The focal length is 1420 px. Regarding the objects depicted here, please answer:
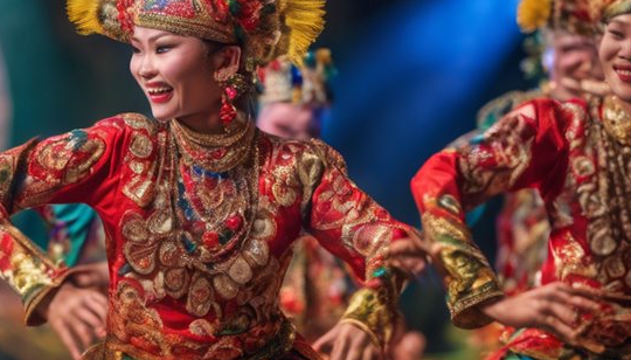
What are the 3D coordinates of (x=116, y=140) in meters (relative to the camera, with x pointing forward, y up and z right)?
(3.46, 0.10, -0.49)

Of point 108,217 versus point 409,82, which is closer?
point 108,217

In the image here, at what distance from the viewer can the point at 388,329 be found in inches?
125

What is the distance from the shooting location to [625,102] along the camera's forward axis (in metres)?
3.95

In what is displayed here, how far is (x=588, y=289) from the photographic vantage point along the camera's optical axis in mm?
3468

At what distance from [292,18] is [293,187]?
1.48ft

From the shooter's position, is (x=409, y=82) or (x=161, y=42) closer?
(x=161, y=42)

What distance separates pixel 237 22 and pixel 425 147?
3.30 m

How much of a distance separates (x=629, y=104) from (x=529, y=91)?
74.2 inches

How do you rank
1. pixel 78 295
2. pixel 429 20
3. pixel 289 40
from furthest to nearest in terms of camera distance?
pixel 429 20 > pixel 289 40 > pixel 78 295

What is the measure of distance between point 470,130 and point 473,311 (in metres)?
3.39

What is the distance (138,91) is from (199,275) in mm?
3295

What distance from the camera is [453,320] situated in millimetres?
3398

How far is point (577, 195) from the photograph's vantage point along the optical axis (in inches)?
153

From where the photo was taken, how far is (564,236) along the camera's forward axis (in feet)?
12.9

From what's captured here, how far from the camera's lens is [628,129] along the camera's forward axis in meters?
3.93

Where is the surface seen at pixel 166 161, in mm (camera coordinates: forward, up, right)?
(3492, 45, -368)

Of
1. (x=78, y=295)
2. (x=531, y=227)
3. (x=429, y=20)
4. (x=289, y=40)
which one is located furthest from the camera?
(x=429, y=20)

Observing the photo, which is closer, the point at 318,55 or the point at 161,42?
the point at 161,42

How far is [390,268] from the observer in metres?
3.27

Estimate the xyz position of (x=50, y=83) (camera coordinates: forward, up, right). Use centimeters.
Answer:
(665, 46, -125)

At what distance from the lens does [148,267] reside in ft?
11.2

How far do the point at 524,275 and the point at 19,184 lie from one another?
2.32 meters
